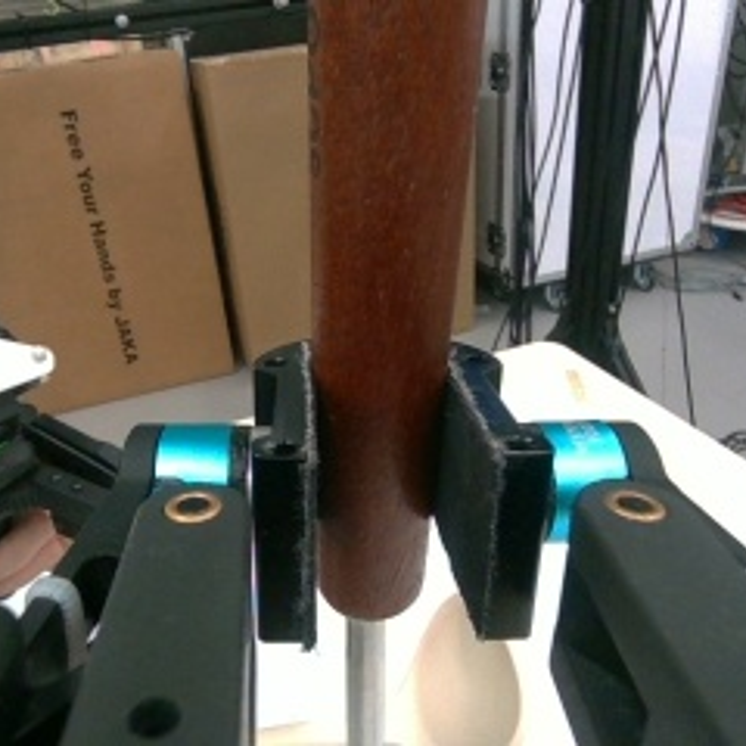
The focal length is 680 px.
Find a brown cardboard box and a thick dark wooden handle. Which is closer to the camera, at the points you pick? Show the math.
Brown cardboard box: at (66, 141), depth: about 167.0 cm
Thick dark wooden handle: at (396, 48), depth: about 7.2 cm
Compare the depths: 7.2 < 167.0
Closer to the camera: thick dark wooden handle
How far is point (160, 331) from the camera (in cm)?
195.8
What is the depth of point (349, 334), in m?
0.088
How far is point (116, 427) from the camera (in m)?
1.891
